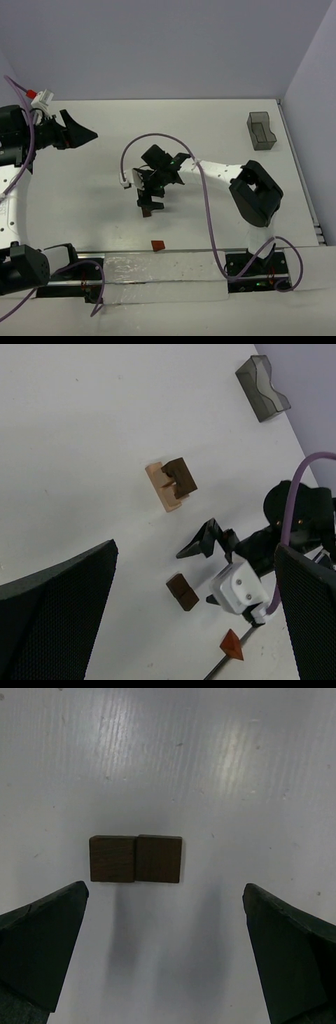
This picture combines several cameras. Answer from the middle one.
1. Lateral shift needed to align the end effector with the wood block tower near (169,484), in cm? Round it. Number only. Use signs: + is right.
-6
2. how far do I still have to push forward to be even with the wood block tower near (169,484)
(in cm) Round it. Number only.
26
